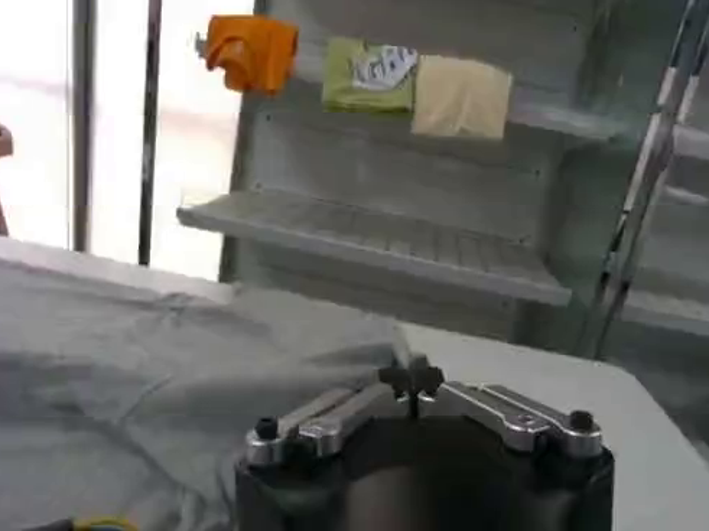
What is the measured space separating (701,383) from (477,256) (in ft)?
2.630

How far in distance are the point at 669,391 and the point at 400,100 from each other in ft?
3.699

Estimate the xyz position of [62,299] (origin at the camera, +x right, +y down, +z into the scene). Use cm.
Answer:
(-26.8, 3.2, 46.4)

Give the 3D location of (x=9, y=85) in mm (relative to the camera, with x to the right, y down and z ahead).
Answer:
(-1216, -635, 1809)

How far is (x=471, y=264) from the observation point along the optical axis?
1072mm

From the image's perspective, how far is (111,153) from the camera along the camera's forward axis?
1.776 metres

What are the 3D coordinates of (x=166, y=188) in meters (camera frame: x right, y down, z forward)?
(-0.656, -0.271, 1.752)

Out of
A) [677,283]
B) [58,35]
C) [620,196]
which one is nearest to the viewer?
[620,196]

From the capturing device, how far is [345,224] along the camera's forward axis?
4.015 feet

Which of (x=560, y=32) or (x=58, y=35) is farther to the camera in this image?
(x=58, y=35)

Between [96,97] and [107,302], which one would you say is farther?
[96,97]

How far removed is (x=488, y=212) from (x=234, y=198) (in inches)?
27.56

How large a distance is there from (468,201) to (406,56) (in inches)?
19.85

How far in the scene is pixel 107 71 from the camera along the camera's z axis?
1.707 metres

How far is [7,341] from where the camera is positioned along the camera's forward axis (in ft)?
1.257

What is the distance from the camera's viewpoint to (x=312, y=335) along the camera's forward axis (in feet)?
1.546

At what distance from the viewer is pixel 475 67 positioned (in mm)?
942

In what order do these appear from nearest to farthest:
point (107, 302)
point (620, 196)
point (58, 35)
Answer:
1. point (107, 302)
2. point (620, 196)
3. point (58, 35)

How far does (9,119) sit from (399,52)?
159.8cm

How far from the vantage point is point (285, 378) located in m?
0.366

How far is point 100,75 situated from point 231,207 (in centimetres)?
91.0

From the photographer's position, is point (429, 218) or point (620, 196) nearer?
point (620, 196)

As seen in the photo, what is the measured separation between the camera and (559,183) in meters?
1.280
